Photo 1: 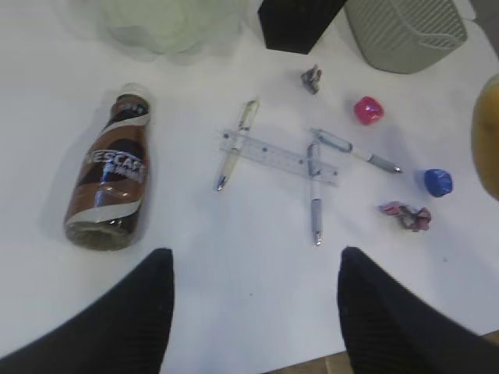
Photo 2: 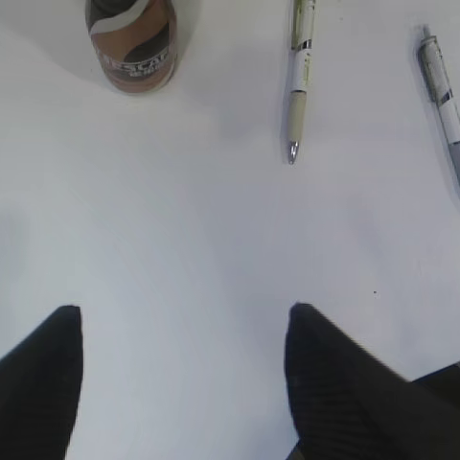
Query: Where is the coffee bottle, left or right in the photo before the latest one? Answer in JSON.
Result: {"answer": "left"}
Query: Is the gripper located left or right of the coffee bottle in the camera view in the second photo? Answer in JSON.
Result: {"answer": "right"}
